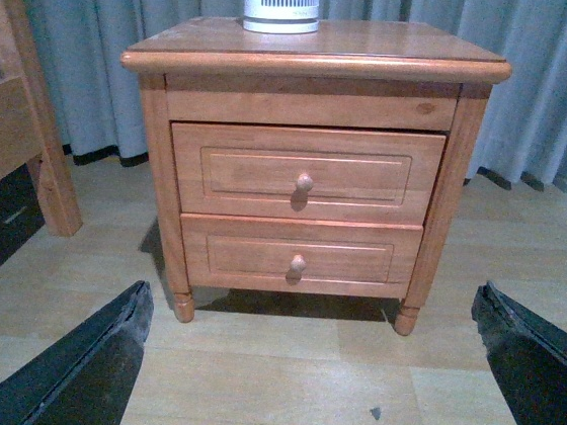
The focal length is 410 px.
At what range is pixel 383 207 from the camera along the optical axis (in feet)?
1.905

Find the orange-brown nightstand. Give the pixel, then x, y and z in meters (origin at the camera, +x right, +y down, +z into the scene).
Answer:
[315,66], at (0.037, -0.170, 0.470)

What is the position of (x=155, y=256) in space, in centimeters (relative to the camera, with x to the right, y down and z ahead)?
(-28.7, 9.9, 89.9)

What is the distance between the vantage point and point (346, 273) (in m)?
0.645

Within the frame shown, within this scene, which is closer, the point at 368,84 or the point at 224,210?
the point at 368,84

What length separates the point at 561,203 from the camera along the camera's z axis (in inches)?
45.80

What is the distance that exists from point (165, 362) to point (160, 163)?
345mm

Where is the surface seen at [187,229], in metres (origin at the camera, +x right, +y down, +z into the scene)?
(-0.146, 0.025, 0.614)

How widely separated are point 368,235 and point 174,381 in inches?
15.18

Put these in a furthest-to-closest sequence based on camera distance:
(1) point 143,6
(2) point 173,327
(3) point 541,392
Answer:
(1) point 143,6 > (2) point 173,327 > (3) point 541,392

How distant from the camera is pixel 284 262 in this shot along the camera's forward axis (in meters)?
0.638

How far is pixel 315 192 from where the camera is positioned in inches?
22.60

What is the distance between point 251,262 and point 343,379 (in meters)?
0.243

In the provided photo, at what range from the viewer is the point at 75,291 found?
79.3cm

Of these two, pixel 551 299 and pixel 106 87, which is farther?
pixel 106 87

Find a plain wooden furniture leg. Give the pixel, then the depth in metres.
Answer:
(47, 118), 0.813 metres

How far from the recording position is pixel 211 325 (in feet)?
2.456

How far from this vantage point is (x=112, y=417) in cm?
8.3

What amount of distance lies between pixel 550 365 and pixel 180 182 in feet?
1.773
